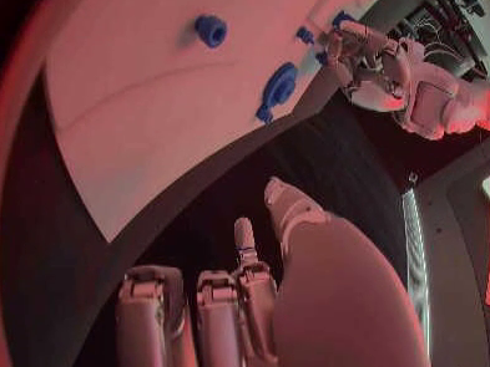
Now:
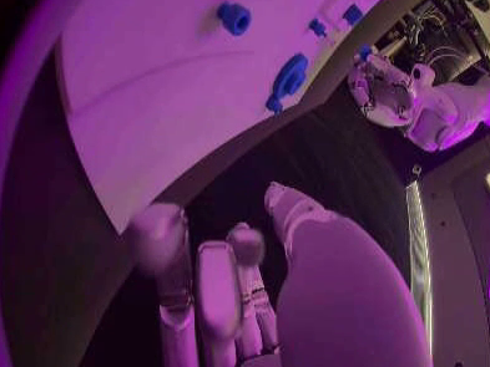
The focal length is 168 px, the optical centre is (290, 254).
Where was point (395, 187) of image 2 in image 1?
[392, 195]
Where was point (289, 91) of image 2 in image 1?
[280, 100]
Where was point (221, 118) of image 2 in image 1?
[209, 129]
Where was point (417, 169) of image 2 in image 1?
[413, 177]
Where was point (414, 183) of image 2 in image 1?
[410, 191]
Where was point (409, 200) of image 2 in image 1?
[405, 208]
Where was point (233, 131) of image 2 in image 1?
[223, 141]
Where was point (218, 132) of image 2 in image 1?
[207, 143]
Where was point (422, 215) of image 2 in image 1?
[418, 222]
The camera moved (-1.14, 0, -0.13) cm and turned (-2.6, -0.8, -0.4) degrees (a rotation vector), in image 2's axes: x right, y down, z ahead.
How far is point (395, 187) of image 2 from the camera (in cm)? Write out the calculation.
Match in image 1: (392, 195)
Lens distortion: too large to triangulate
Depth by eye: about 188.1 cm
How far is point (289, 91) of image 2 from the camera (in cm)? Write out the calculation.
Match in image 1: (280, 100)
Lens distortion: too large to triangulate
Depth by eye: about 19.5 cm
